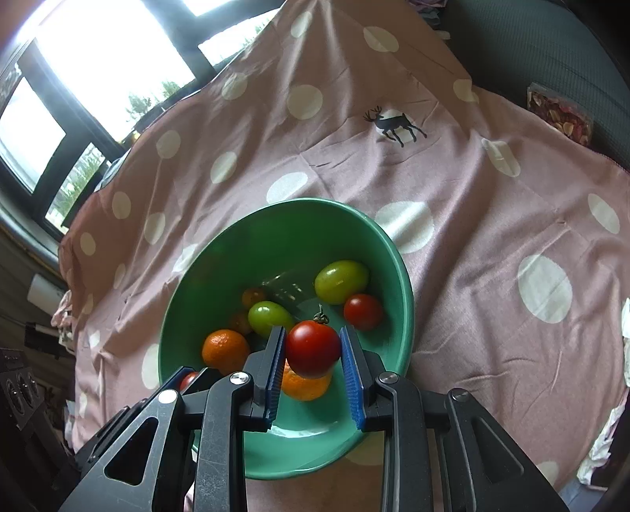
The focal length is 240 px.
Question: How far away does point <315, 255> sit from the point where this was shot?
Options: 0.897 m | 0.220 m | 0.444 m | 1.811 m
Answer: 0.220 m

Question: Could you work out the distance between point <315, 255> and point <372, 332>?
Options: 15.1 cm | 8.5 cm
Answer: 8.5 cm

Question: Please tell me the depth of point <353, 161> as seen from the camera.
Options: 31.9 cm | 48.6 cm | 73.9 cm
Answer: 31.9 cm

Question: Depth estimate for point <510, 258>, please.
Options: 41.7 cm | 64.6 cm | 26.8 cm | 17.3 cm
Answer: 17.3 cm

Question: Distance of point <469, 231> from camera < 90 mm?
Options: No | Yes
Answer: No

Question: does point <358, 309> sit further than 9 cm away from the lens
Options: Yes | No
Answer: Yes

